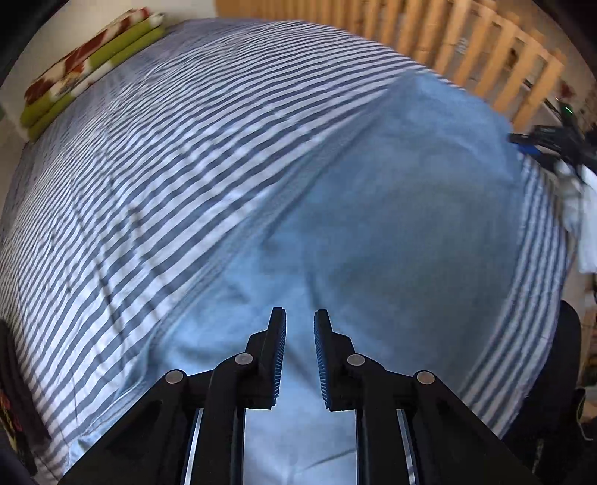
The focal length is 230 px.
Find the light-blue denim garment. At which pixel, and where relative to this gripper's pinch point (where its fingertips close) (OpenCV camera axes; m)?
[373, 231], offset (0.062, -0.051, 0.055)

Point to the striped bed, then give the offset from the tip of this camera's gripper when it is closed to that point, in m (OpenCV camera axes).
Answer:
[149, 187], offset (-0.179, -0.111, 0.091)

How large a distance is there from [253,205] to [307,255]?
70mm

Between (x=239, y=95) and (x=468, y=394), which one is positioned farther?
(x=239, y=95)

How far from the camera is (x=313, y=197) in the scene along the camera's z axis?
19.9cm

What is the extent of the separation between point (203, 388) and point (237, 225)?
152 millimetres

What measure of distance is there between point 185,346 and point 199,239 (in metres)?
0.096

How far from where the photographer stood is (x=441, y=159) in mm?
217

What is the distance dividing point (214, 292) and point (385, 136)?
0.244 meters

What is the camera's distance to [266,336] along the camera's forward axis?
90 mm

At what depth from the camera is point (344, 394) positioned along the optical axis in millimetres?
62

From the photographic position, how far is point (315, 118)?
0.248 meters

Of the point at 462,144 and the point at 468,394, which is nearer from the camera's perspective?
the point at 468,394

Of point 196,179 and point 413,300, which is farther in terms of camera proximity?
point 196,179

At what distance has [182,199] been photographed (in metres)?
0.214

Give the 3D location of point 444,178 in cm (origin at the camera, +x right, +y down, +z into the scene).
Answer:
(16.0, -8.1, 20.7)

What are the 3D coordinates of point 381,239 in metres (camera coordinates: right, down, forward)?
(0.068, -0.010, 0.183)

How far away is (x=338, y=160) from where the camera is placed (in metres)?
0.214

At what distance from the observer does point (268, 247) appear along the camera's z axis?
18.2cm
